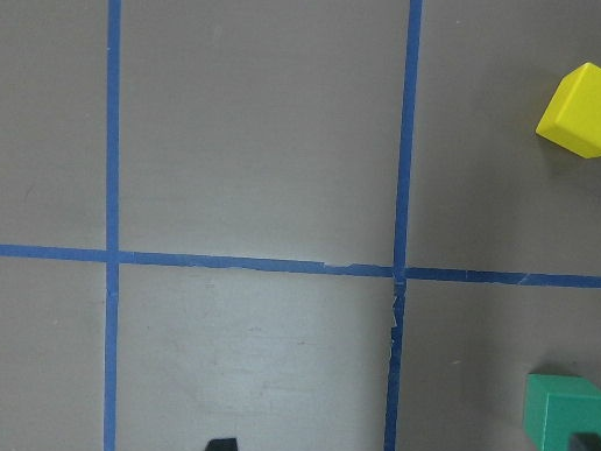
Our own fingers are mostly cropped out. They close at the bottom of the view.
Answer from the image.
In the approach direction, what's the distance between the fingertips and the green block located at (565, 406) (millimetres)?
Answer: Roughly 240 millimetres ahead of the tips.
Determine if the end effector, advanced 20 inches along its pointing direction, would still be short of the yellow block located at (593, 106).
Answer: No
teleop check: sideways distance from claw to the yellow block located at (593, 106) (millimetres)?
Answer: I'd say 155 millimetres to the right.
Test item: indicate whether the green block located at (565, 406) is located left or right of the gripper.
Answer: That's right.
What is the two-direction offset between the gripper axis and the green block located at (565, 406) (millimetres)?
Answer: It's 143 millimetres to the right and 85 millimetres down.
